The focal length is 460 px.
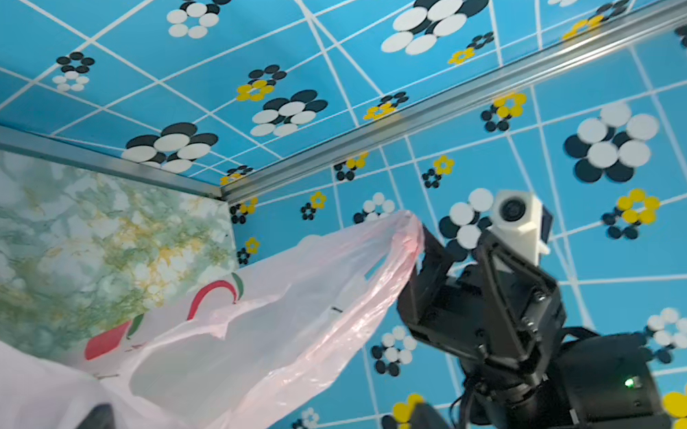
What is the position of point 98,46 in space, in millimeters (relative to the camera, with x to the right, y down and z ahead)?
(-252, -162, 423)

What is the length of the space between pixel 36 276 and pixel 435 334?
0.412m

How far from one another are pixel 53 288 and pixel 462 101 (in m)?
0.658

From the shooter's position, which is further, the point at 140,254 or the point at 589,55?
the point at 589,55

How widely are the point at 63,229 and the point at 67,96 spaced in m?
0.151

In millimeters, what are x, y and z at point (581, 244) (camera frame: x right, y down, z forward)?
(330, 36, 745)

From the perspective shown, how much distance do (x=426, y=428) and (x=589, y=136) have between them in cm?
75.4

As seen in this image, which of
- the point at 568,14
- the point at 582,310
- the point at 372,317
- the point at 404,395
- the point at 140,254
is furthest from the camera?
the point at 404,395

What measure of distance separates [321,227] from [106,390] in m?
0.678

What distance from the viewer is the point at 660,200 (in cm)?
72.0

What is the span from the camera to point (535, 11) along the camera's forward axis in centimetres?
63.9

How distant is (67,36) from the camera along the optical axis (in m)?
0.394

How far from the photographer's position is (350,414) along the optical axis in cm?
83.2

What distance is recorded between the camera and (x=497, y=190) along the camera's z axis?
0.787 metres

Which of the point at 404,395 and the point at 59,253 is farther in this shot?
the point at 404,395

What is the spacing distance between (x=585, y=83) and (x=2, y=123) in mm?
818

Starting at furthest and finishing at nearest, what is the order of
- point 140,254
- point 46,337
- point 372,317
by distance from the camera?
point 140,254 → point 46,337 → point 372,317

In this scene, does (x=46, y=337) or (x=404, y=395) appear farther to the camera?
(x=404, y=395)

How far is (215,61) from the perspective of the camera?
1.684ft

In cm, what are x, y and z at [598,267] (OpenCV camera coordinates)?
(34.6, 6.5, 73.7)

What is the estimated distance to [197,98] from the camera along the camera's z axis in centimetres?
57.8

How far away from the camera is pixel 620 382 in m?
0.407

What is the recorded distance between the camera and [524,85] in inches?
30.75
